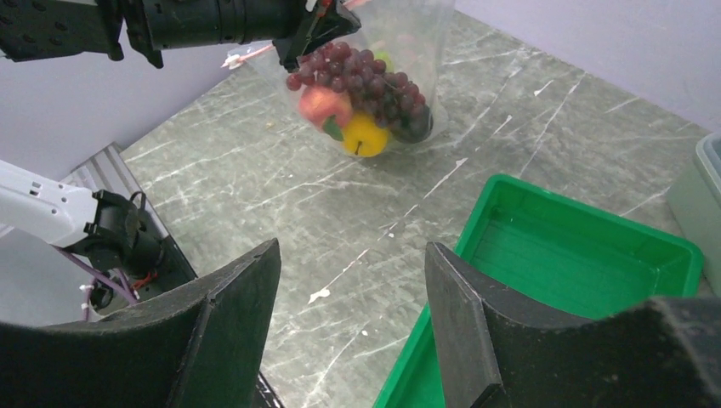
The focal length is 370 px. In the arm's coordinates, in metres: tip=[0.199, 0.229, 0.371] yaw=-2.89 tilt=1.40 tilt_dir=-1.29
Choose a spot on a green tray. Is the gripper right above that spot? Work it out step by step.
Green tray: at (587, 261)
Where the gripper would land: (410, 355)
Gap right in the image ≈ 0.233 m
Gap up in the image ≈ 0.120 m
Image right, in the arm's axes = (cos(yaw), sin(yaw)) = (cos(-2.89), sin(-2.89)) = (-0.969, -0.249)
Image up, in the arm's axes = (-sin(yaw), cos(yaw)) = (0.249, -0.969)
Move = gap right * image right + gap up * image up = 0.233 * (-0.969, -0.249) + 0.120 * (0.249, -0.969) = (-0.196, -0.174) m
New position = tip + move = (0.199, 0.229) + (-0.196, -0.174) = (0.003, 0.055) m
Distance to move = sqrt((-0.196)^2 + (-0.174)^2) = 0.262 m
Lined up (within 0.02 m)? 0.262 >= 0.02, so no
